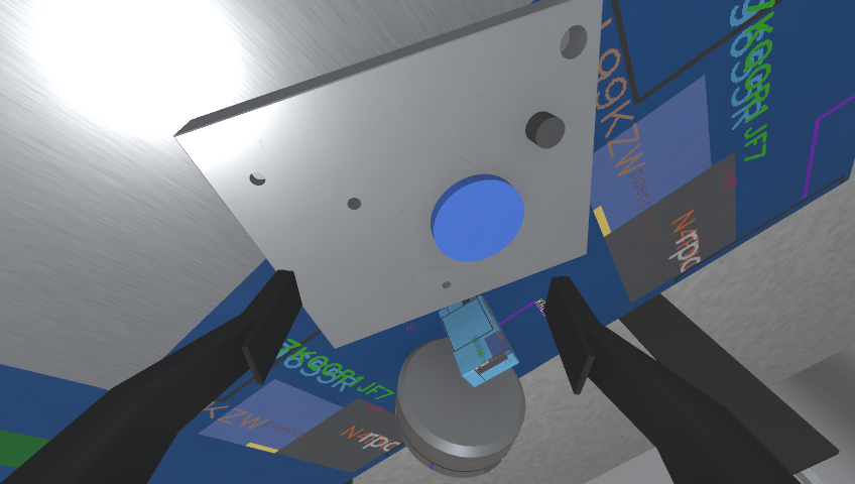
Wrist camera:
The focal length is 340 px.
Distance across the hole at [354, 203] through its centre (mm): 6
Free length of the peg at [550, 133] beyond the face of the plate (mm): 9
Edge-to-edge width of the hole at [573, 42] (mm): 12
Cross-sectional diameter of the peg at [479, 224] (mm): 47
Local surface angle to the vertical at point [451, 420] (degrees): 0
